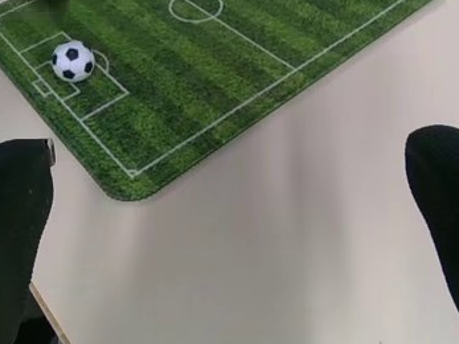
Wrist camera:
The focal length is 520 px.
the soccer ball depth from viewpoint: 292 millimeters
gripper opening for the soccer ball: 23 millimeters
